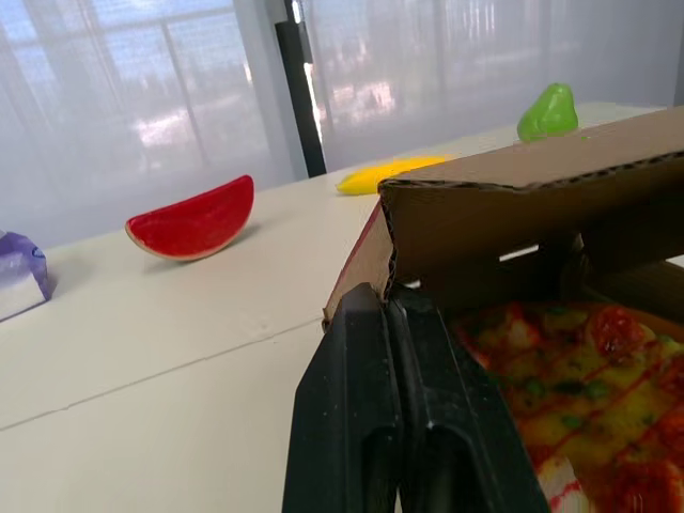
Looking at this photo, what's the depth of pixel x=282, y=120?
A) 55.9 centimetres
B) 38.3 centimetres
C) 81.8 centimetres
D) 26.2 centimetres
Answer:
C)
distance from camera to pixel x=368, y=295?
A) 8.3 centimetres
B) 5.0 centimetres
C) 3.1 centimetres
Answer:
A)
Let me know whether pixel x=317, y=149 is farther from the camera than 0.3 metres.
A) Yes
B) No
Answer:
A)
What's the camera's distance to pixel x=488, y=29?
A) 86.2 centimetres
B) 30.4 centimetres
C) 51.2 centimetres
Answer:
A)
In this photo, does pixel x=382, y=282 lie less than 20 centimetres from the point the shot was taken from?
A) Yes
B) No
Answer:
A)
